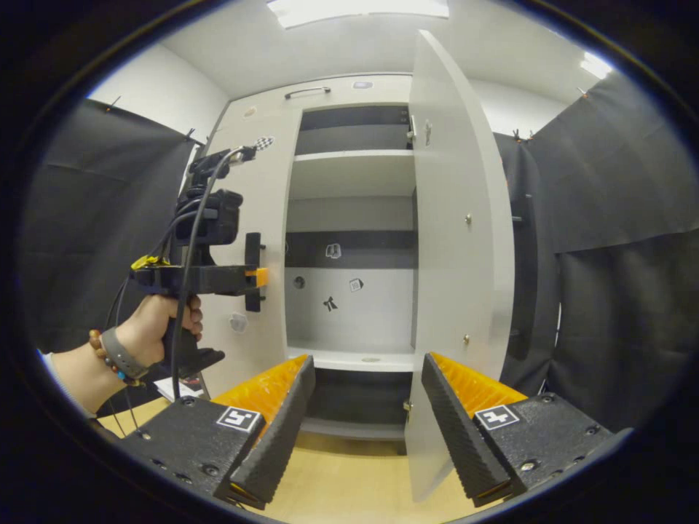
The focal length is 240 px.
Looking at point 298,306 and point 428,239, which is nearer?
point 428,239

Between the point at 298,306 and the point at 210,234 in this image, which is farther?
the point at 298,306

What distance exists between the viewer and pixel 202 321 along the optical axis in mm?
407

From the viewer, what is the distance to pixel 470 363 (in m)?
0.129

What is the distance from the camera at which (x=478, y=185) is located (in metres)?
0.122

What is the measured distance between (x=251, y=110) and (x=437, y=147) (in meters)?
0.498

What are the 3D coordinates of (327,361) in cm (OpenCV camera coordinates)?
(-4.6, 21.9, 41.6)

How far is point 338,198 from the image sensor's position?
637mm

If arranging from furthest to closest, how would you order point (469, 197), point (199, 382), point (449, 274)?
point (199, 382) → point (449, 274) → point (469, 197)

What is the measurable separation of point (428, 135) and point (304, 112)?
0.329 meters

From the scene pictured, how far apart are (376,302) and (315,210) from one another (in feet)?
1.110

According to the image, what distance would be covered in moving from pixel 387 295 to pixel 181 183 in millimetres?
1183

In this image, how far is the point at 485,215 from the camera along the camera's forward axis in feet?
0.385

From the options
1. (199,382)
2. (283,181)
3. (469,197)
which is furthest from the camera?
(199,382)

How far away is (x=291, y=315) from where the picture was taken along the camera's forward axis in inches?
26.21

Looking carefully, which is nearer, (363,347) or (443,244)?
(443,244)

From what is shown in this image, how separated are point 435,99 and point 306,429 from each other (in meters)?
0.787

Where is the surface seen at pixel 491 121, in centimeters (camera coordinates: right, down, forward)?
(71.8, -84.3, 83.5)

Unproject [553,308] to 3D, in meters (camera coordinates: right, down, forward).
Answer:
(0.882, 0.227, 0.703)

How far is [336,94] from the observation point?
396 mm

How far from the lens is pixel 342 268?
25.14 inches

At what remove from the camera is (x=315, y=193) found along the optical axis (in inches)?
23.56

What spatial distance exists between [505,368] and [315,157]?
114.6cm
